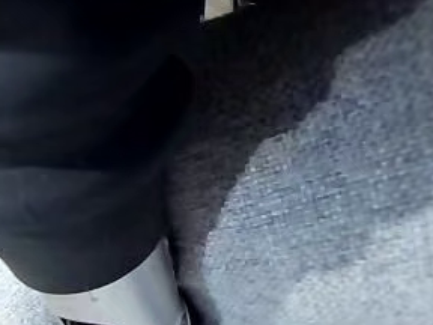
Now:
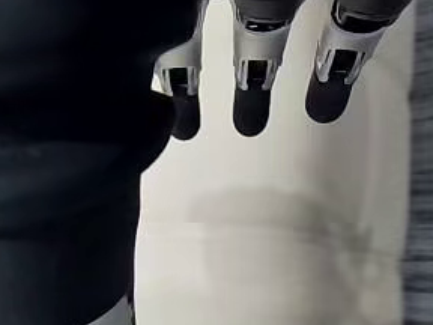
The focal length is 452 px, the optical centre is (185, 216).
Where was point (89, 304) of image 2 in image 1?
on the gripper
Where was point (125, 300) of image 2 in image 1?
on the gripper
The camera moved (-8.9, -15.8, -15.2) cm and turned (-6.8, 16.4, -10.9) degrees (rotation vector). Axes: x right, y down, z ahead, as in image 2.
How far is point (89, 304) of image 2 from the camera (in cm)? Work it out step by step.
Same point in image 1: it moves with the camera, so can't triangulate
Estimated depth ≈ 6.2 cm
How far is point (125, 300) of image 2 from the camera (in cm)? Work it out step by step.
Same point in image 1: it moves with the camera, so can't triangulate
Estimated depth ≈ 6.9 cm
